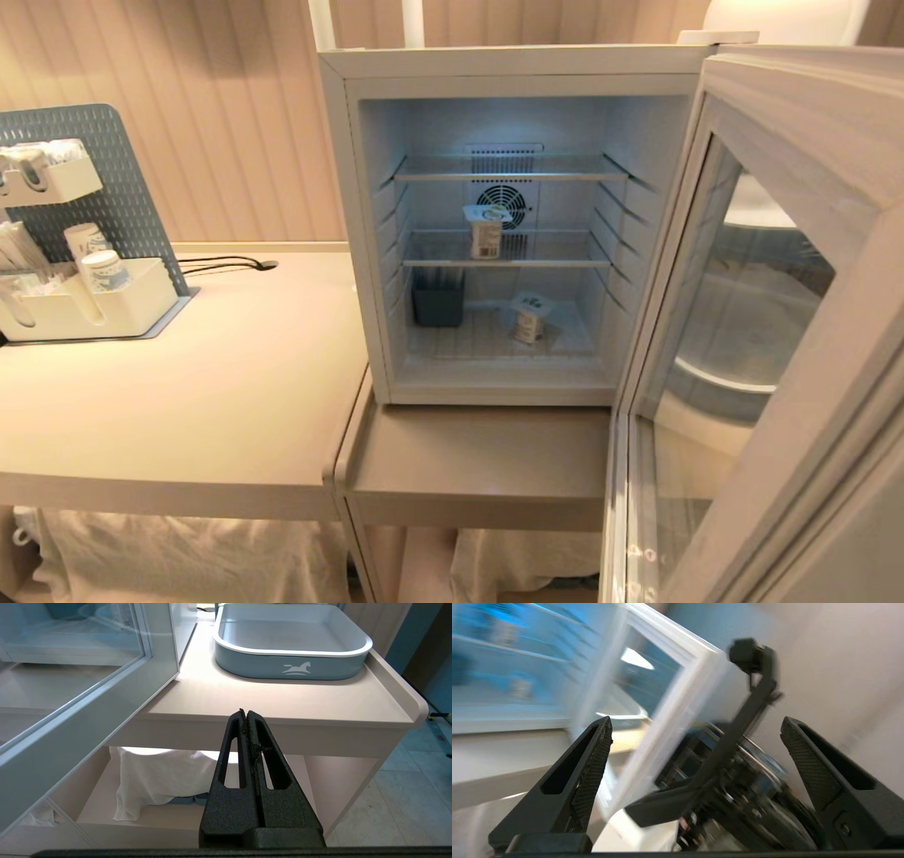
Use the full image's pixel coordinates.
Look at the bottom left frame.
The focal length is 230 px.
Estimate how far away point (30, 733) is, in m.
0.232
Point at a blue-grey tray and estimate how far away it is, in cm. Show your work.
Location: (293, 667)
Endpoints: (214, 639), (371, 643)
Apparent size = sqrt((371 - 214)^2 + (643 - 639)^2) = 157 px
Physical size ≈ 32.6 cm
Depth = focal length * physical size / apparent size = 230 * 32.6 / 157 = 47.8 cm
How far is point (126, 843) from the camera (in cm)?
83.5
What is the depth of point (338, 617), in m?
0.635
